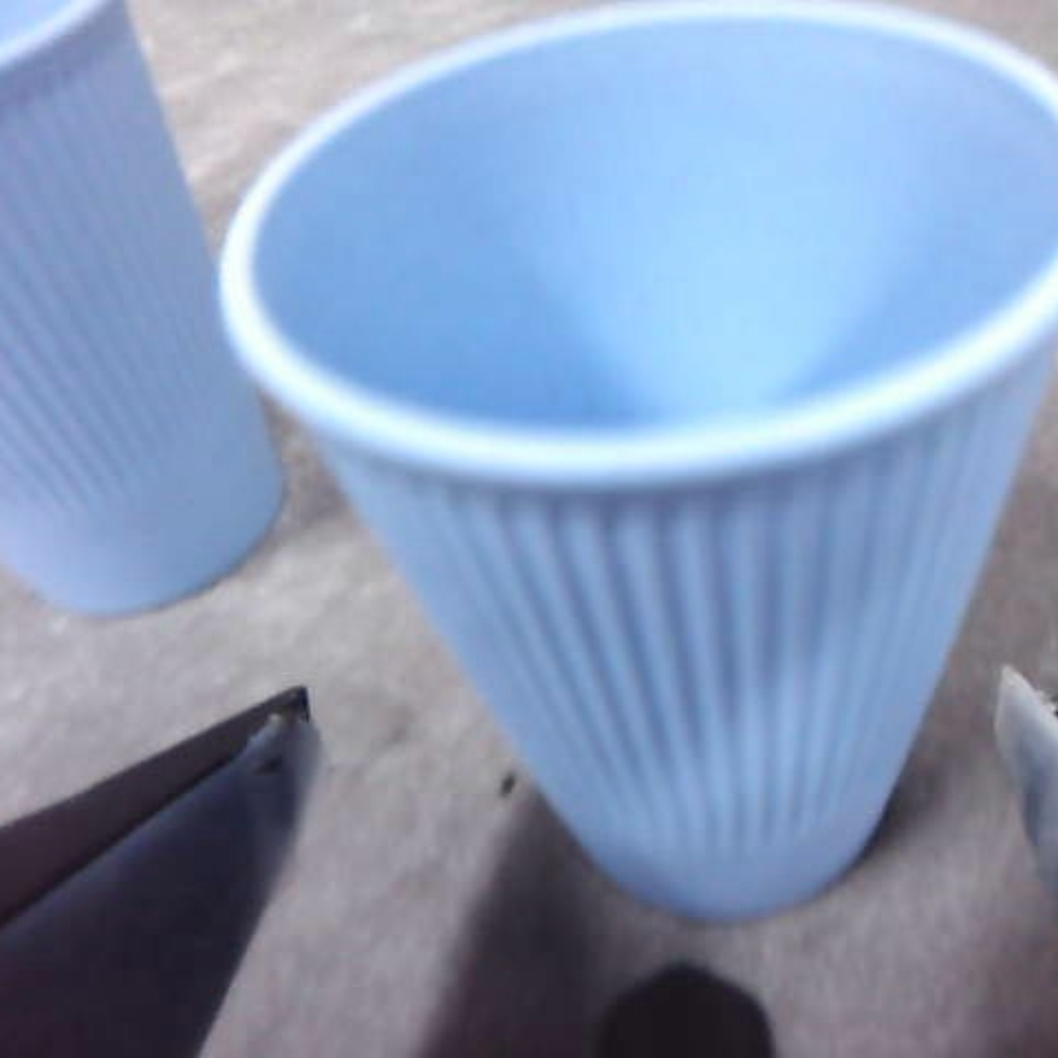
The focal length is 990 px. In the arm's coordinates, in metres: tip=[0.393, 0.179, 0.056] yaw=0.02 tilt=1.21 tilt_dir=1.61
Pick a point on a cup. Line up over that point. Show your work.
Cup: at (708, 497)
Going straight down, the gripper lands at: (681, 860)
Error right in the picture: about 0.006 m
Error up in the picture: about -0.027 m (measured in the arm's xy plane; from this camera angle, the point appears above the landing spot)
Picture right, in the arm's axes = (cos(yaw), sin(yaw)) = (cos(0.02), sin(0.02)) = (1.000, 0.020)
Picture up, in the arm's axes = (-sin(yaw), cos(yaw)) = (-0.020, 1.000)
Move = error right * picture right + error up * picture up = 0.006 * (1.000, 0.020) + (-0.027) * (-0.020, 1.000) = (0.007, -0.027) m
New position = tip + move = (0.393, 0.179) + (0.007, -0.027) = (0.400, 0.152) m
Length of the move = sqrt(0.007^2 + (-0.027)^2) = 0.028 m
Lined up already (within 0.02 m)? 0.028 >= 0.02, so no
